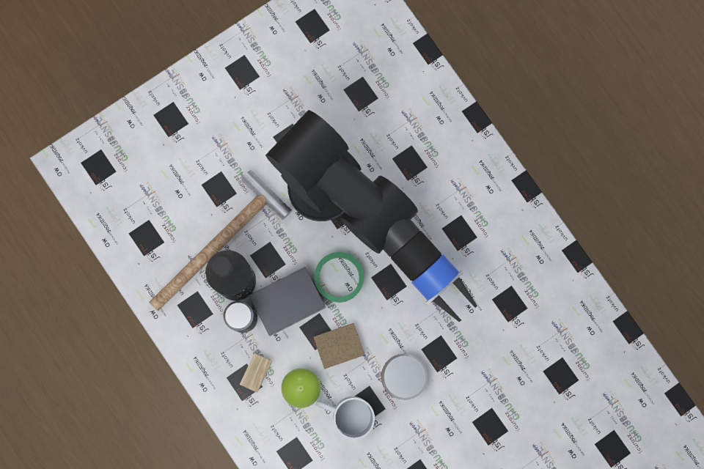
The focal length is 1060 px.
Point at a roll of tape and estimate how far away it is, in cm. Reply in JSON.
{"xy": [343, 256], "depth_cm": 198.6}
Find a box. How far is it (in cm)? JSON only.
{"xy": [287, 301], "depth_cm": 194.7}
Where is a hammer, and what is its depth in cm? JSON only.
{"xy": [224, 236], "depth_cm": 198.3}
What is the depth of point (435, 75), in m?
2.060
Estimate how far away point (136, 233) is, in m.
2.004
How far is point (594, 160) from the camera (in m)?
3.009
